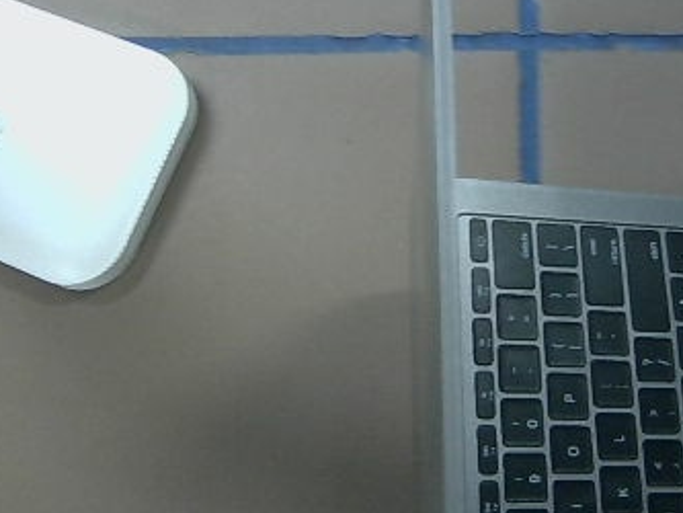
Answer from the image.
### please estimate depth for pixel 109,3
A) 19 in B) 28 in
A

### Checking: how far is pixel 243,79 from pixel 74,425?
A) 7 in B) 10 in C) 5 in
A

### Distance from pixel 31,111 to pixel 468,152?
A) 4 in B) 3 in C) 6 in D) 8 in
D

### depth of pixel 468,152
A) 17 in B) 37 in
A

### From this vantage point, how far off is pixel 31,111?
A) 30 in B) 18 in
B

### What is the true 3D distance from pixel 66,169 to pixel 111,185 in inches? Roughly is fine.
1 in

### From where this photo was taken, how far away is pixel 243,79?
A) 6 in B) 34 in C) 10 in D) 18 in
D

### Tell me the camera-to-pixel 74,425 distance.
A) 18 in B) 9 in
A

